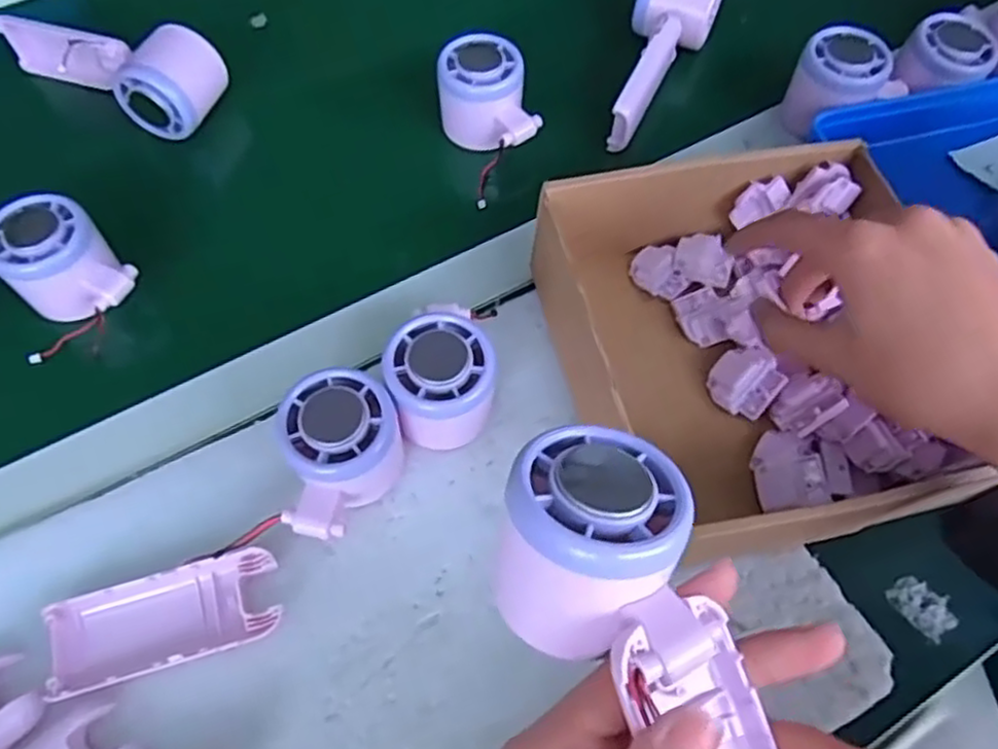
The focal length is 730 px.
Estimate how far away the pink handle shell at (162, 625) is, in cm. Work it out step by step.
Endpoints: (45, 682), (283, 610)
True size ≈ 11.5 cm
Apparent size = √((283 - 45)² + (682 - 610)²) = 249 px
Distance = focal length · true size / apparent size = 730 · 11.5 / 249 = 33.7 cm
